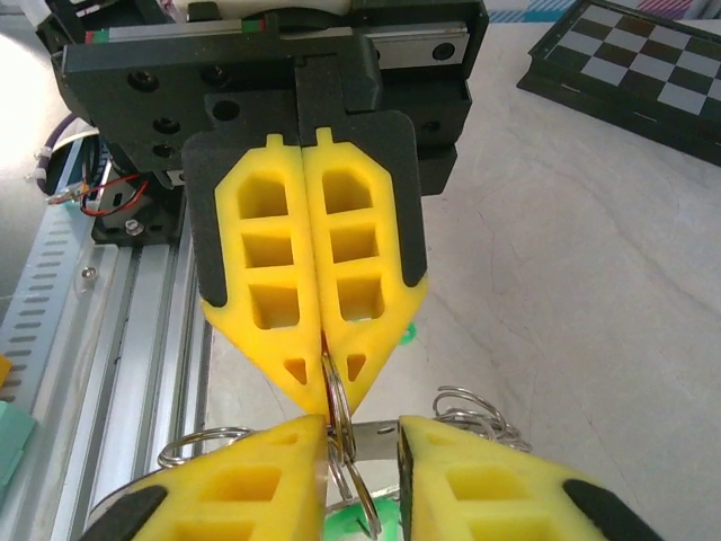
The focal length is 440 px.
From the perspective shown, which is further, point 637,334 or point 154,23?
point 637,334

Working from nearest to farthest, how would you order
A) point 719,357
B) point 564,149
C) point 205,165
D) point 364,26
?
point 205,165 → point 364,26 → point 719,357 → point 564,149

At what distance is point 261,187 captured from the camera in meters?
0.10

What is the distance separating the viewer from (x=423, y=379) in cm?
30.8

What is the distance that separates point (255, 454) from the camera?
0.240ft

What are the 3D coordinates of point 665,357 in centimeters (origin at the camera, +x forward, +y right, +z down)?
(32.4, 22.9, 6.3)

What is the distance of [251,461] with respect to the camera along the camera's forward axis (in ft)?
0.23

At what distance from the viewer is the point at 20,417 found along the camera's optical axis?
0.871 ft

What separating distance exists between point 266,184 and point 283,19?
0.159ft

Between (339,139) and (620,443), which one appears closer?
(339,139)

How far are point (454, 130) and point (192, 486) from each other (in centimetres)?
12.0

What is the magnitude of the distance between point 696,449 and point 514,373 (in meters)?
0.12

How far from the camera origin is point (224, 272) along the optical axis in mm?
95

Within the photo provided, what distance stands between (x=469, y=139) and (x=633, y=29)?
0.877 ft

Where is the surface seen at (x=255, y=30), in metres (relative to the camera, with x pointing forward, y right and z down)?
(0.109, -0.025, -0.060)

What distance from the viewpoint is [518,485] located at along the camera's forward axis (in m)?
0.07

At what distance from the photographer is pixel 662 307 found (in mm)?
349
